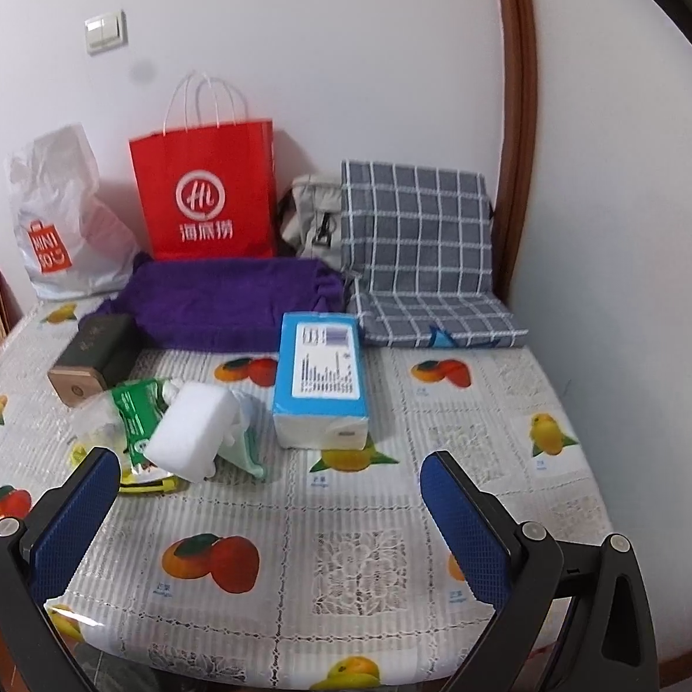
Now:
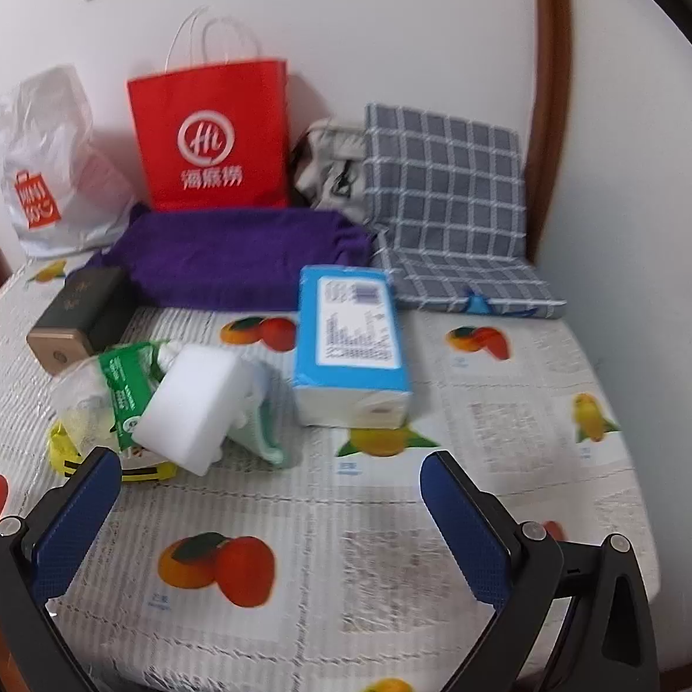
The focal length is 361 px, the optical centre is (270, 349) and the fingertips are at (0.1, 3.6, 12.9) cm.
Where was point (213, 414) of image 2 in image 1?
[207, 436]
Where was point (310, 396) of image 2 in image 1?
[287, 423]
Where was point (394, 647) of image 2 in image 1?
[360, 629]
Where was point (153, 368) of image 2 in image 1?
[158, 401]
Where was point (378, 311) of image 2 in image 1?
[345, 351]
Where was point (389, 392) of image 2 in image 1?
[351, 417]
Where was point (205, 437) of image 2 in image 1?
[201, 454]
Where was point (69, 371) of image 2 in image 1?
[86, 403]
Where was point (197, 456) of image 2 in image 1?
[194, 469]
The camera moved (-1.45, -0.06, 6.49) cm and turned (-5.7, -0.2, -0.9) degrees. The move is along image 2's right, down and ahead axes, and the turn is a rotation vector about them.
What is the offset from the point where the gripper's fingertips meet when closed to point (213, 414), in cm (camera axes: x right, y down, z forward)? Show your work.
Same point in image 1: (207, 436)
Lens distortion: small
With the camera's turn undone = (207, 436) rotated by (5.7, 0.2, 0.9) degrees = (208, 398)
Shift in y = 398 - 414 = -16 px
Pixels from centre = 398 - 349 = 49 px
Depth = (focal length * move down - pixels from centre * move ahead) / shift = (361 * (-0.06) - 49 * 6.49) / (-16) = (-21.66 - 318.01) / (-16) = -339.67 / (-16) = 21.2 cm
Right of the camera = (x - centre x) * depth / focal length = (213 - 270) * 21.2 / 361 = -3.3 cm
Down from the camera = (y - centre y) * depth / focal length = (414 - 349) * 21.2 / 361 = 3.8 cm
Offset = (right, down, depth) - fingertips = (-3.3, 3.8, 21.2) - (0.1, 3.6, 12.9) = (-3.4, 0.2, 8.3) cm
Would the fingertips close on that exact spot? no
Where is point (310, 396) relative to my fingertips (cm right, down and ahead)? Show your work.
Same point in image 1: (287, 423)
Lens distortion: small
With the camera's turn undone = (287, 423) rotated by (5.7, 0.2, 0.9) degrees = (287, 386)
Shift in x = 287 - 310 = -23 px
Pixels from centre = 287 - 270 = 17 px
Depth = (focal length * move right - pixels from centre * move ahead) / shift = (361 * (-1.45) - 17 * 6.49) / (-23) = (-523.45 - 110.33) / (-23) = -633.78 / (-23) = 27.6 cm
Right of the camera = (x - centre x) * depth / focal length = (310 - 270) * 27.6 / 361 = 3.1 cm
Down from the camera = (y - centre y) * depth / focal length = (396 - 349) * 27.6 / 361 = 3.6 cm
Offset = (right, down, depth) - fingertips = (3.1, 3.6, 27.6) - (0.1, 3.6, 12.9) = (3.0, 0.0, 14.7) cm
Would the fingertips close on that exact spot? no
